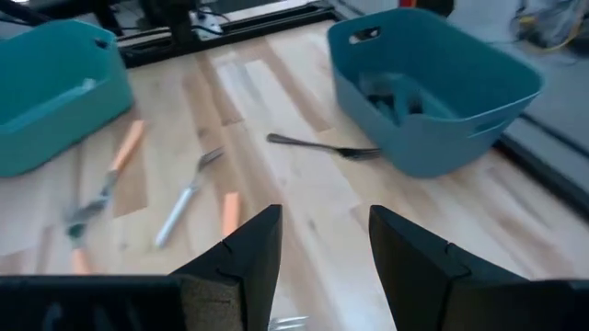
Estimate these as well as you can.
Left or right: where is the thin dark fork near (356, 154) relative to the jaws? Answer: Right.
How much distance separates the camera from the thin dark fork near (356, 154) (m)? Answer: 0.440 m.
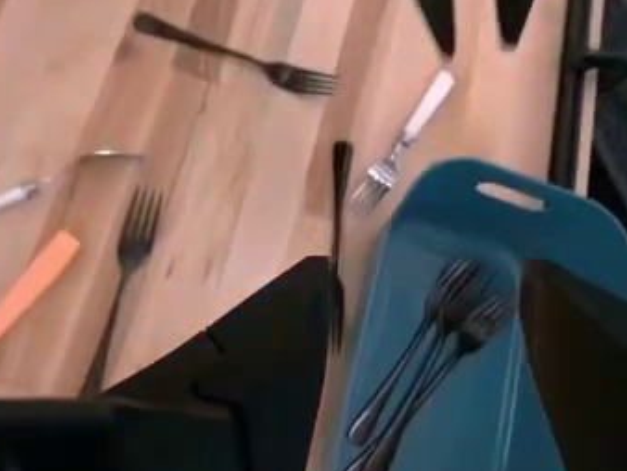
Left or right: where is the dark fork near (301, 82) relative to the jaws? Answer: Left.
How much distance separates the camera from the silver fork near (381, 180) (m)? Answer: 0.518 m.
